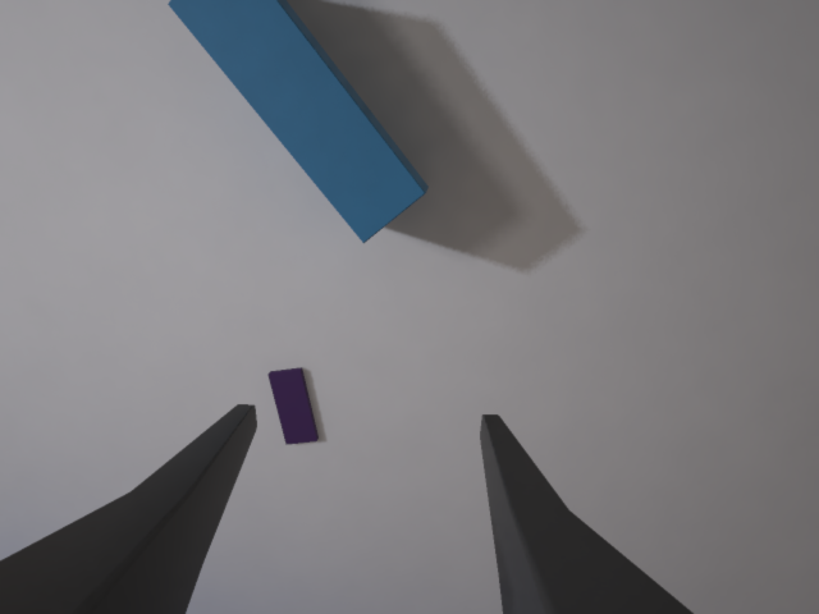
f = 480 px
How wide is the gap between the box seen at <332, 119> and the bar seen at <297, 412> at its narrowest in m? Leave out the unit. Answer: 0.157
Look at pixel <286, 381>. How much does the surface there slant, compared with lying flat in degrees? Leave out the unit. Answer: 0
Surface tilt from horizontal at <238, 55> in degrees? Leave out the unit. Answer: 0
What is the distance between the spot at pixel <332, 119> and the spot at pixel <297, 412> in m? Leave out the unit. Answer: 0.285
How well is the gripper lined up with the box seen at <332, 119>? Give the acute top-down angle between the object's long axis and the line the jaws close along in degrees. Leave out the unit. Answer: 49
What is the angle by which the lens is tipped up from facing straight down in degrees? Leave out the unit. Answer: 17
